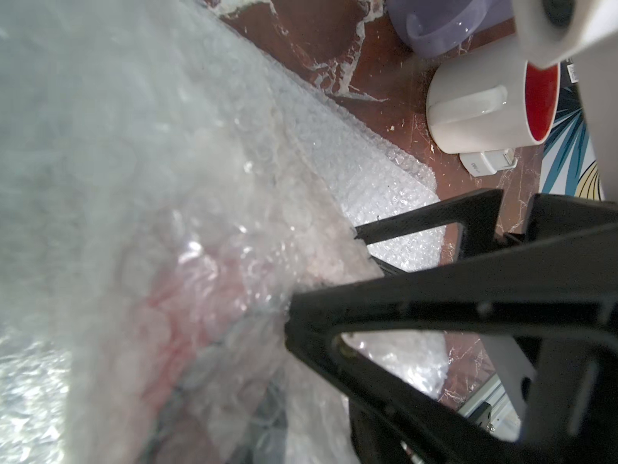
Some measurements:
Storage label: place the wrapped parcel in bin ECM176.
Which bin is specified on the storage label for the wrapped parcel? The label specifies bin ECM176.
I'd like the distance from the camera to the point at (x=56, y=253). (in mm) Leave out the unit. 108
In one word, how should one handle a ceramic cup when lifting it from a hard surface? Carefully
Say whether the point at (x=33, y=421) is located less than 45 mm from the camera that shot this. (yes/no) No.
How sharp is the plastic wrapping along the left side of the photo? Rather blurry and hazy
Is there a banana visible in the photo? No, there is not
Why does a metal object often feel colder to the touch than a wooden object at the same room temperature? Metal conducts heat away from the skin more quickly than wood does.
